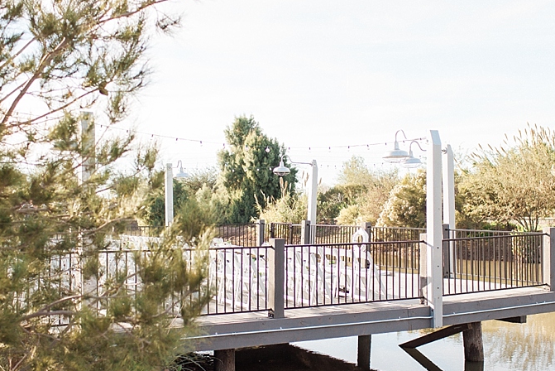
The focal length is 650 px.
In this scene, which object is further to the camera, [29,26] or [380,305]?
[380,305]

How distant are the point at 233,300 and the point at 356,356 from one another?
14.0ft

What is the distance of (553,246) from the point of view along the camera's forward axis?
911 centimetres

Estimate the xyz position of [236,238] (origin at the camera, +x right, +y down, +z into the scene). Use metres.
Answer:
(-1.31, 1.71, 21.00)

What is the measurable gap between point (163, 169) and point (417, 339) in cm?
834

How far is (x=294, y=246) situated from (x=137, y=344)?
4.65 metres

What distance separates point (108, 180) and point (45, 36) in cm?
75

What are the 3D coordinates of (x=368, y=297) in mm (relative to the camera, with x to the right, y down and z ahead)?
(1301, 1603, 9240)

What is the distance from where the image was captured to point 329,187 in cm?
3110

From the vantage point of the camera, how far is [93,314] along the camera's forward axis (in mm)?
2818

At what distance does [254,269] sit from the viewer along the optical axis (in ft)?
32.1

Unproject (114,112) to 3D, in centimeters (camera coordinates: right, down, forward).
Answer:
(-85, -38, 339)

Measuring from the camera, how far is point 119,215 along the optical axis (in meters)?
3.30

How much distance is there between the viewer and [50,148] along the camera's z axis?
3.18 m

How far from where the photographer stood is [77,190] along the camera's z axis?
318 centimetres

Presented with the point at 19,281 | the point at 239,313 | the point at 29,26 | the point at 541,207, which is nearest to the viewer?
the point at 19,281

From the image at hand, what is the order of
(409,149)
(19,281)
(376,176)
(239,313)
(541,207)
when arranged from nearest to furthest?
(19,281) < (239,313) < (409,149) < (541,207) < (376,176)

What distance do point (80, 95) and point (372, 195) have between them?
72.1ft

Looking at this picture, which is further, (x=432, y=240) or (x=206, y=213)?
(x=432, y=240)

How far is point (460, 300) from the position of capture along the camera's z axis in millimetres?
8634

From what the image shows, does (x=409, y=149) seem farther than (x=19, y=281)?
Yes

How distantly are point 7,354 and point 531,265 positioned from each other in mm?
8217

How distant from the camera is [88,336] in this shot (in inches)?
112
